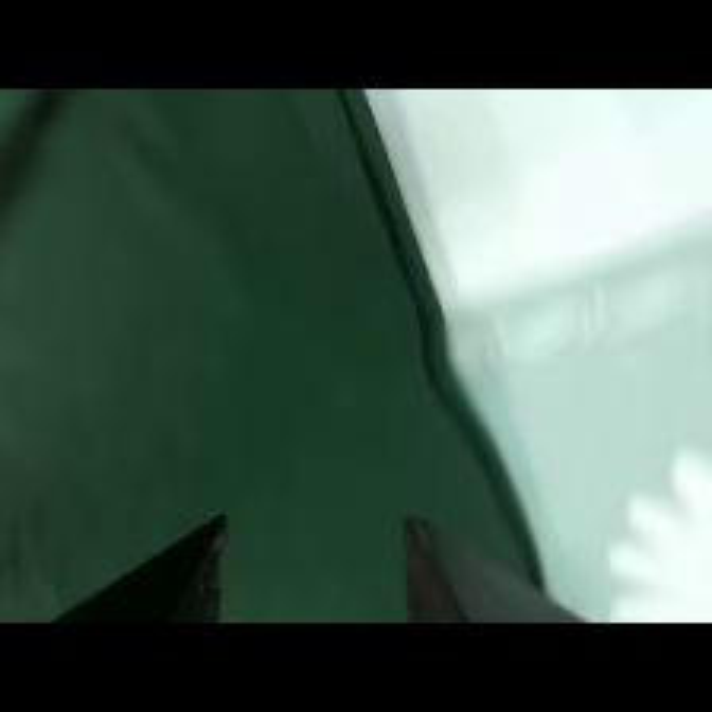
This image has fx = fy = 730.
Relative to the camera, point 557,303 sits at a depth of 25.4 cm.
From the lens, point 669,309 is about 23.6 cm away.
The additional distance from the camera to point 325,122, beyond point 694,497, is 4.1 cm.
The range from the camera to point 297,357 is 29.3 cm.
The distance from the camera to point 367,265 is 28.6 cm.
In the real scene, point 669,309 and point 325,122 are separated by 14.4 cm, point to point.
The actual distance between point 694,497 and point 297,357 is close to 15.0 cm.
